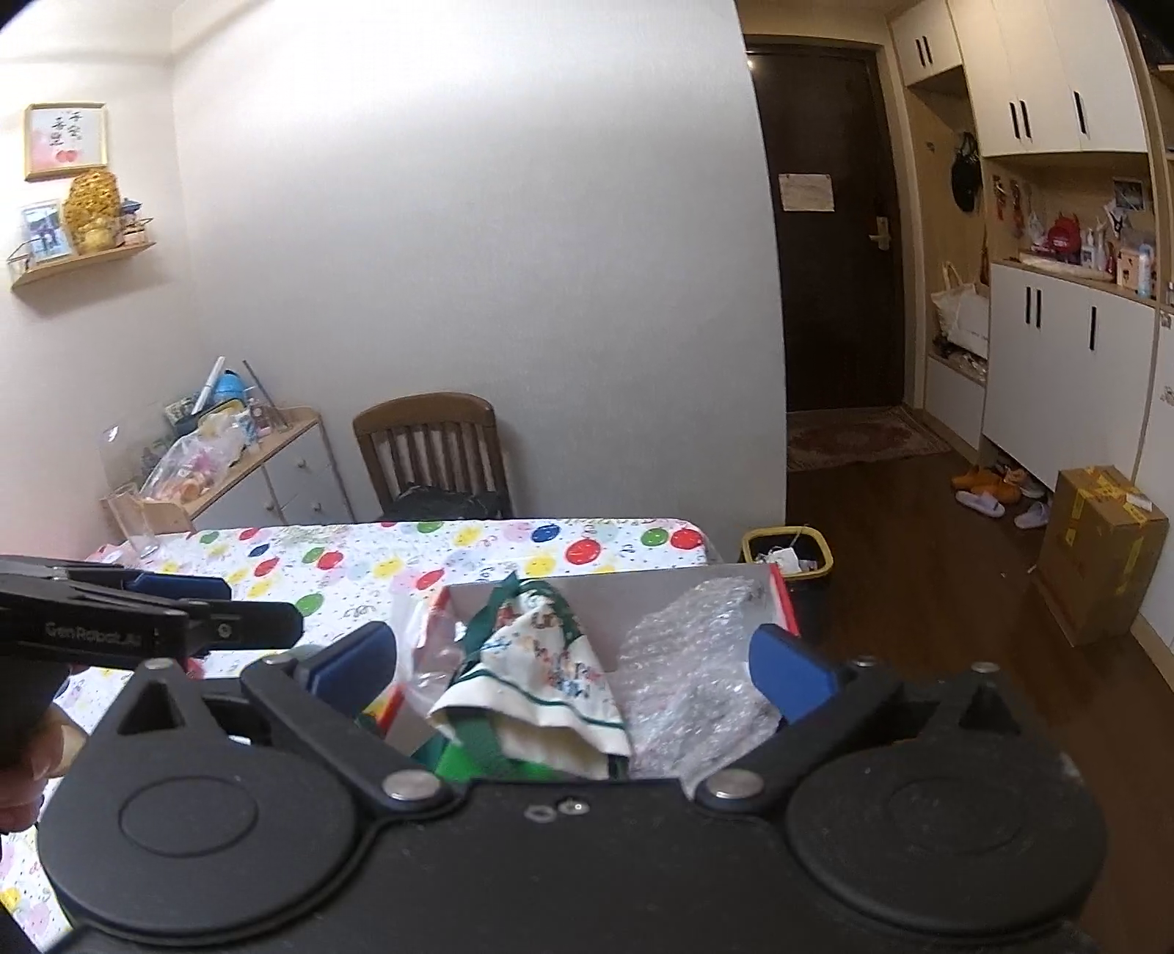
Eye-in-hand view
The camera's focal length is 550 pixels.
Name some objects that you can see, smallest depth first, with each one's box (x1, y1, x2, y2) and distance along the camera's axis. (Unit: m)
1. clear bubble wrap: [608, 578, 780, 797], 0.324 m
2. clear plastic bag: [396, 597, 465, 717], 0.385 m
3. white cardboard box: [387, 564, 797, 753], 0.444 m
4. clear drinking glass: [107, 483, 159, 558], 0.849 m
5. clear plastic bag: [141, 412, 249, 503], 1.037 m
6. black yellow trash bin: [741, 526, 834, 644], 1.283 m
7. brown wooden chair: [353, 392, 513, 519], 1.440 m
8. orange slipper: [972, 477, 1022, 505], 1.749 m
9. orange slipper: [951, 467, 1000, 490], 1.917 m
10. white tote bag: [931, 262, 990, 359], 2.095 m
11. red patterned doormat: [787, 407, 950, 471], 2.547 m

